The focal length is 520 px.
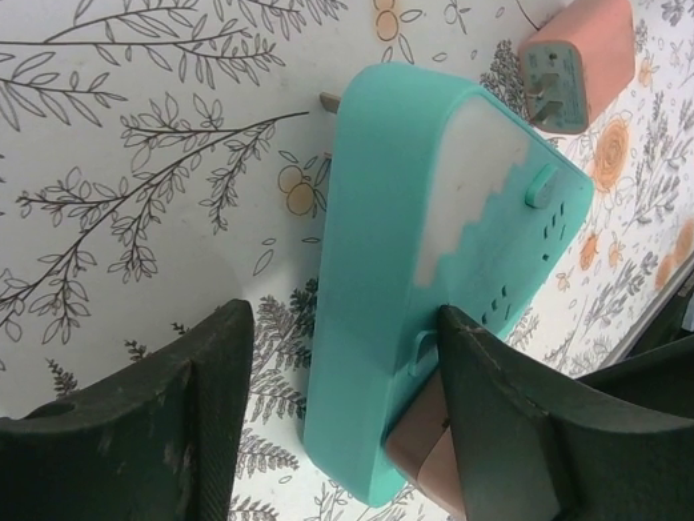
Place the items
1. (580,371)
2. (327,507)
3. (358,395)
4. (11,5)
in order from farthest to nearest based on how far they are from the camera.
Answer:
(580,371) → (327,507) → (358,395) → (11,5)

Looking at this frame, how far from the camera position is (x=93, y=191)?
0.386 ft

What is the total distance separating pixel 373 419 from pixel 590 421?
87mm

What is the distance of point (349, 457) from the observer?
0.159 metres

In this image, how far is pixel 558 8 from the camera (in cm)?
22.2

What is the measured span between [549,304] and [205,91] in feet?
0.729

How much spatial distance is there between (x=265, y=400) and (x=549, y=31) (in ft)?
0.573

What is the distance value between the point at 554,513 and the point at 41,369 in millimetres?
111

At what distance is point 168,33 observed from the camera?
0.120 m

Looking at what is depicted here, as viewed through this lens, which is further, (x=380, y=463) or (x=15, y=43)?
(x=380, y=463)

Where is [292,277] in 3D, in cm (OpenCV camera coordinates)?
(-1.7, 0.5, 16.2)

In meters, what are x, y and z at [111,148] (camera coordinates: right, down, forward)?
(-0.054, -0.026, 0.118)

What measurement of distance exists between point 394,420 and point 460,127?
0.273 feet

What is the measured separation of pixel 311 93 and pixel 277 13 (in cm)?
2.3

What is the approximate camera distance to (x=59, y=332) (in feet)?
0.395

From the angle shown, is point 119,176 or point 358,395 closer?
point 119,176

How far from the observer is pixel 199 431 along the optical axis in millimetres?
97

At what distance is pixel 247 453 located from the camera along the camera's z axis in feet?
0.553

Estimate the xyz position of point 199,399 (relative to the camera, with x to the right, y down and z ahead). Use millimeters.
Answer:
(-27, 26, 97)

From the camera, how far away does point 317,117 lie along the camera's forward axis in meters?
0.154

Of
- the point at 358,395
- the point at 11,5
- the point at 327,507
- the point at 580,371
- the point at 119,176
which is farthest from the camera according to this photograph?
the point at 580,371

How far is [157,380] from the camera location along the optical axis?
89 millimetres
